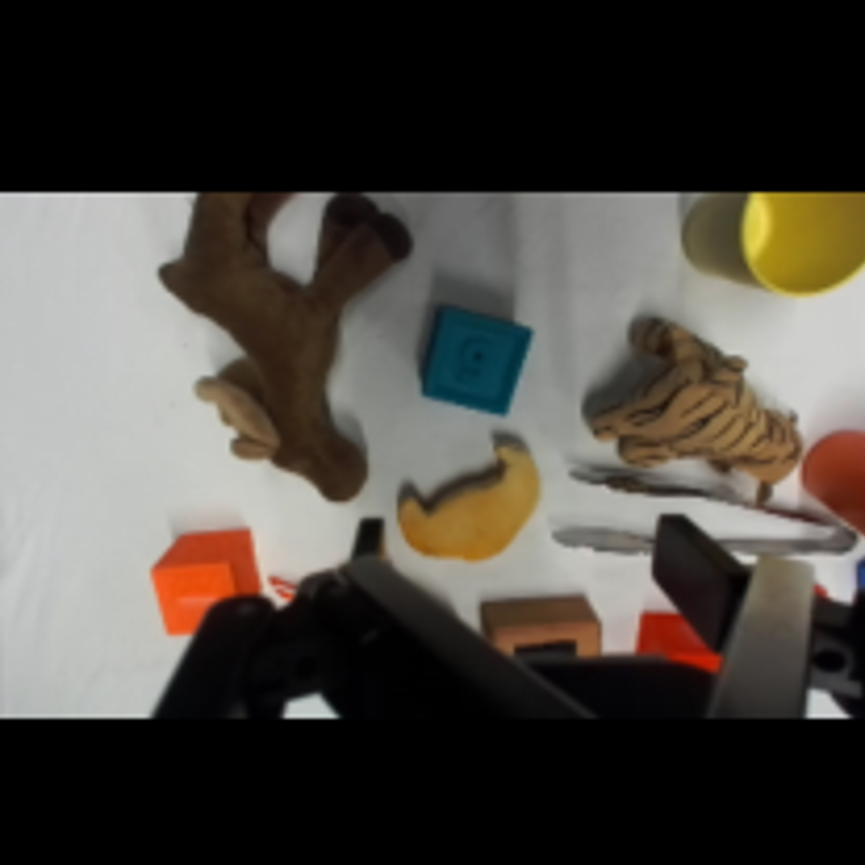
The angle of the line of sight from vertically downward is 15°.
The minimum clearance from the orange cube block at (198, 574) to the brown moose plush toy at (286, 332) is 7.8 centimeters.
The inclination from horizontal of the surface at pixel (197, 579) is 2°.
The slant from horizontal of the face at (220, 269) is 8°.
